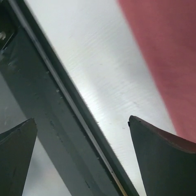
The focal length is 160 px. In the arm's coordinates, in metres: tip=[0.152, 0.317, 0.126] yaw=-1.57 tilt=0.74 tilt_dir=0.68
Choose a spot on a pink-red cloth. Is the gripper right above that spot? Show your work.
Pink-red cloth: pixel (183, 62)
Going straight down, the gripper lands at: (120, 88)
Offset right in the image ≈ 0.076 m
Offset up in the image ≈ 0.044 m
Image right, in the arm's axes = (cos(yaw), sin(yaw)) = (cos(-1.57), sin(-1.57)) = (0.001, -1.000)
Image up, in the arm's axes = (-sin(yaw), cos(yaw)) = (1.000, 0.001)
Move = offset right × image right + offset up × image up = 0.076 × (0.001, -1.000) + 0.044 × (1.000, 0.001) = (0.044, -0.076) m
Goal = tip + move = (0.152, 0.317) + (0.044, -0.076) = (0.196, 0.241) m
Distance to move = √(0.044² + (-0.076)²) = 0.088 m
Lined up (within 0.02 m)? 0.088 ≥ 0.02, so no
